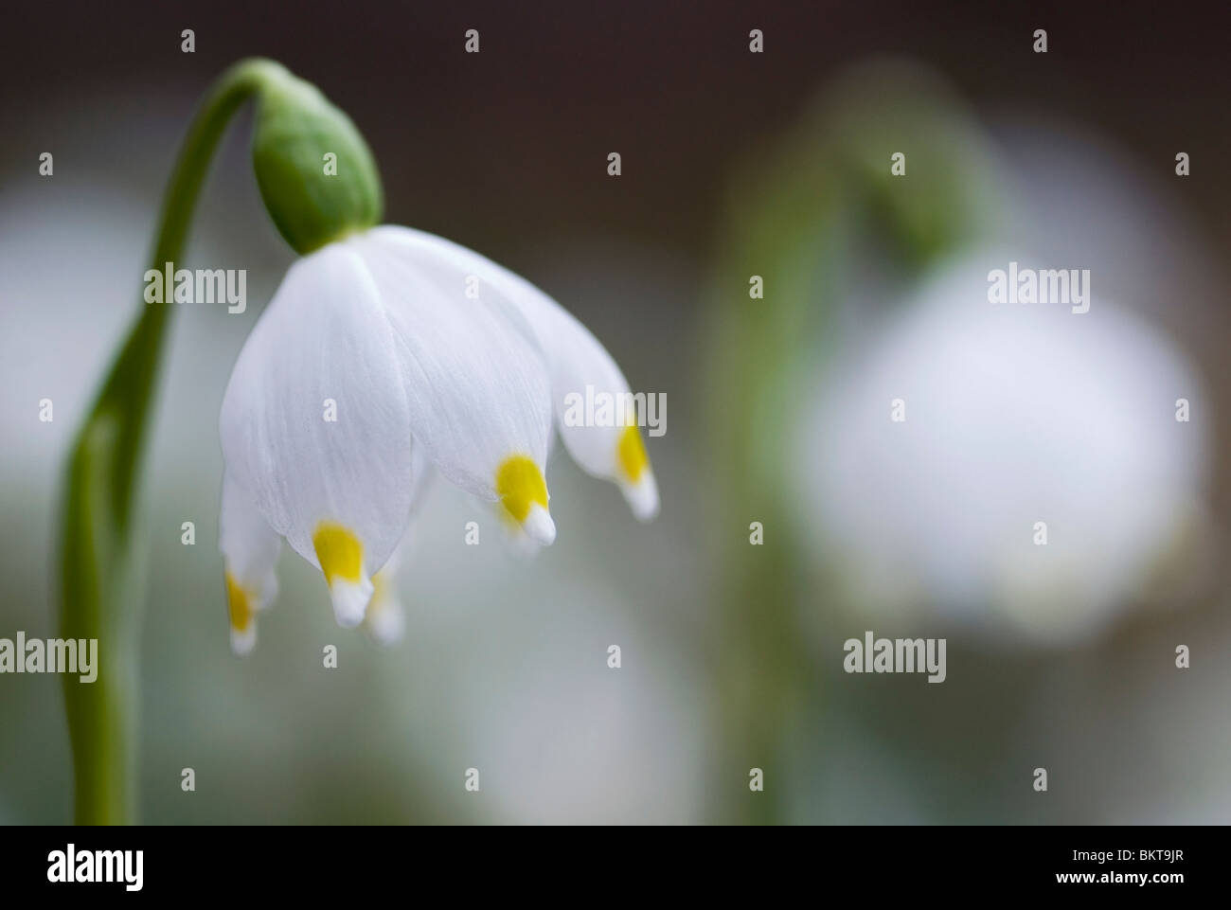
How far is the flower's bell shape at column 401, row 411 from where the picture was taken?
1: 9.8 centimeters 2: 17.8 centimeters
1
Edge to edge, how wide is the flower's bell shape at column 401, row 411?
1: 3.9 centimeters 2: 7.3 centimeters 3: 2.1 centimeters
3
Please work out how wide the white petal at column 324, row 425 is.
1.0 centimeters
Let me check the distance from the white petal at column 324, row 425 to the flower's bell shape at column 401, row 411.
0.4 centimeters
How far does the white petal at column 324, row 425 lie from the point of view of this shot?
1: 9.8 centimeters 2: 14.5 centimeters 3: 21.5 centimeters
1
